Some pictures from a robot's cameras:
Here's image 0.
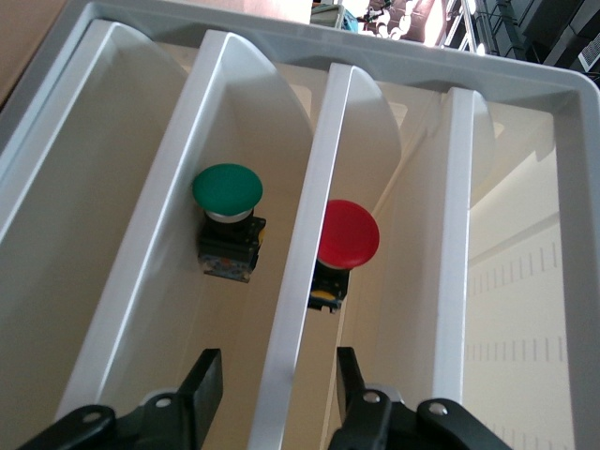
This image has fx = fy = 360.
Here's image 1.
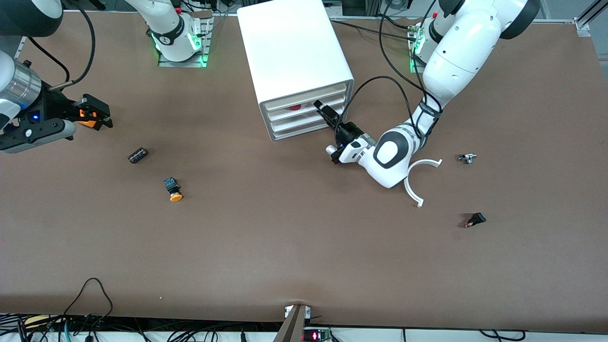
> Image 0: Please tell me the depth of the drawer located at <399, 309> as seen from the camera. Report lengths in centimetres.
20.4
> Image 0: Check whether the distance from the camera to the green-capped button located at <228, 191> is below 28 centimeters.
Yes.
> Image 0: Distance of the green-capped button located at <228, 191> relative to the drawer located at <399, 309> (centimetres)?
11.6
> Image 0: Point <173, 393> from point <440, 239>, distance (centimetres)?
12.6
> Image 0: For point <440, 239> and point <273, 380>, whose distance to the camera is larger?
point <440, 239>
